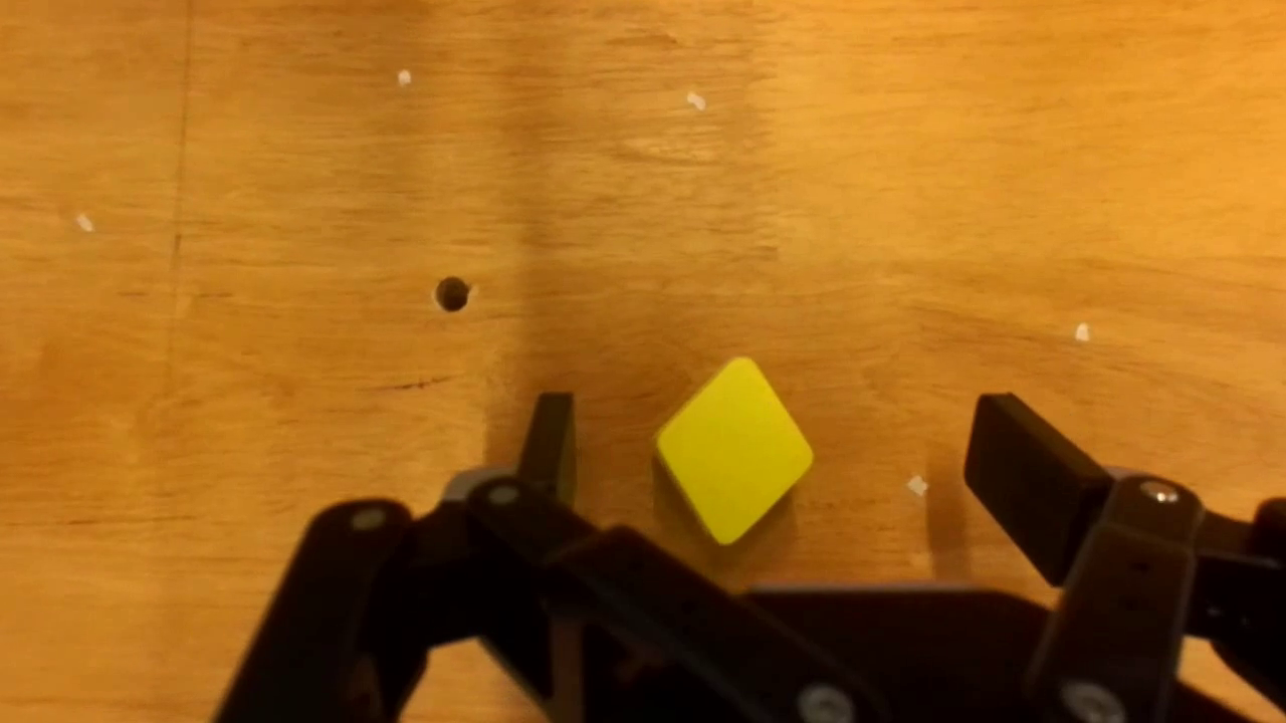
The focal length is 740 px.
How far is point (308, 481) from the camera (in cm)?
19.9
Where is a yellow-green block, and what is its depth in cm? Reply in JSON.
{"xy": [734, 450], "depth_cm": 17.9}
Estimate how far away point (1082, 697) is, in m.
0.07
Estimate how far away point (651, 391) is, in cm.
19.8
